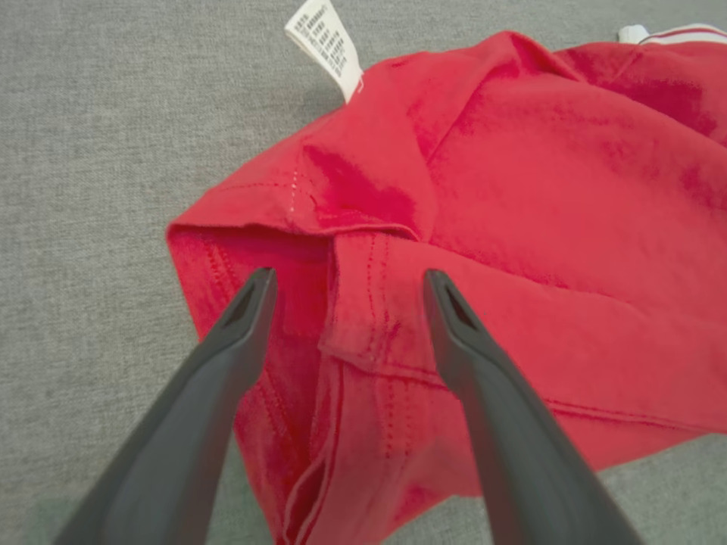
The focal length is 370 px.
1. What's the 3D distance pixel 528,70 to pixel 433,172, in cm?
7.8 cm
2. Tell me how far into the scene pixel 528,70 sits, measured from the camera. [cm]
18.1 cm
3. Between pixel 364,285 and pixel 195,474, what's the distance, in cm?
6.4 cm
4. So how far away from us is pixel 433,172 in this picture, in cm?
16.0 cm
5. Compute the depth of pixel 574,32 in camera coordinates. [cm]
22.0 cm
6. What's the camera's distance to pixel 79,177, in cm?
12.2 cm
